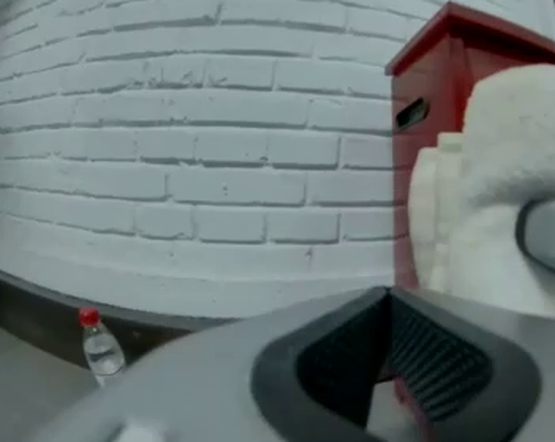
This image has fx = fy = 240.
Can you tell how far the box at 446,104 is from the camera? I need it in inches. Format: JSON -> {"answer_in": 6.3}
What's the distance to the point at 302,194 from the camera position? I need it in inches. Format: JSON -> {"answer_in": 15.9}
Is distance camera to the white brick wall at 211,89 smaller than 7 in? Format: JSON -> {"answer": false}
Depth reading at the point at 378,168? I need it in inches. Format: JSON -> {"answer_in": 14.9}
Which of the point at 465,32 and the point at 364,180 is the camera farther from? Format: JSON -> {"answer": "point at 364,180"}
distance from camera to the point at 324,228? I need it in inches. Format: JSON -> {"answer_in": 16.2}
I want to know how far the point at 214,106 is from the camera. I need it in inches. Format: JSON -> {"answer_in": 15.5}
